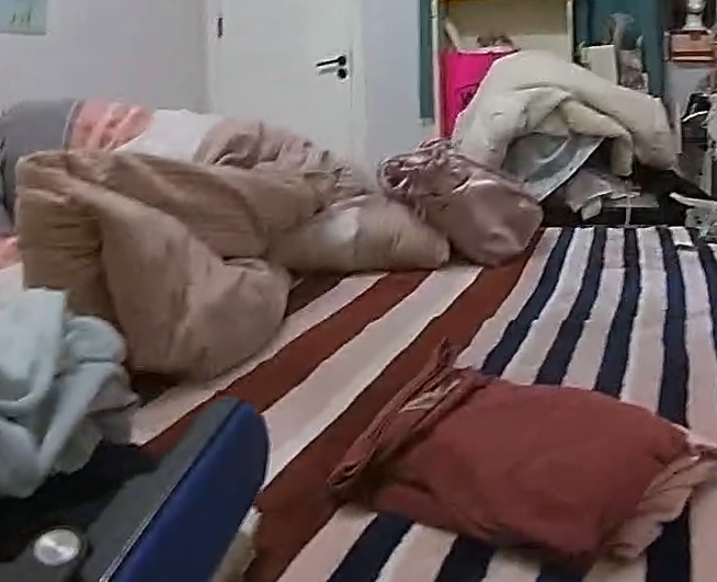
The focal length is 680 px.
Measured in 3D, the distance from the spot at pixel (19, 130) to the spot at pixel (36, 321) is 98.2cm.
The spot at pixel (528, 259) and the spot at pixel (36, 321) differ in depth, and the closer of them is the spot at pixel (36, 321).
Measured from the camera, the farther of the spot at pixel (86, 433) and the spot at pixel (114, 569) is the spot at pixel (86, 433).
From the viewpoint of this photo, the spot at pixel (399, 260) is 119.5cm away.
